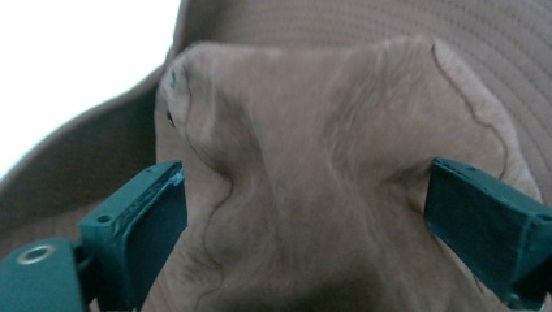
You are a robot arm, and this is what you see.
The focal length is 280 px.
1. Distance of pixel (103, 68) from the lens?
~0.213 m
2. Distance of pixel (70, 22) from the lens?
~0.223 m
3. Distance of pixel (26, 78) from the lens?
~0.217 m
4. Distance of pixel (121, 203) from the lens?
~0.069 m
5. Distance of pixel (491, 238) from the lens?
~0.072 m
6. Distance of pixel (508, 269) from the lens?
~0.068 m
